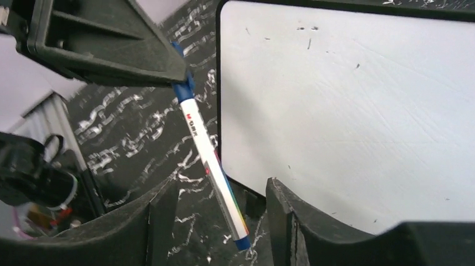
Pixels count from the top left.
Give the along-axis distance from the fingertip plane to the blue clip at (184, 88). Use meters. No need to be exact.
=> Estimated 0.06 meters.
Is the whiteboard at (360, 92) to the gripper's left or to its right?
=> Confirmed: right.
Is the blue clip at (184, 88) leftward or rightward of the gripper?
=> Left!
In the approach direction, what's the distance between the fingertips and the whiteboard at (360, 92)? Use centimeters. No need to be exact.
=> 8 centimeters or so.
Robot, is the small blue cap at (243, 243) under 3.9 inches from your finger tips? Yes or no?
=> Yes
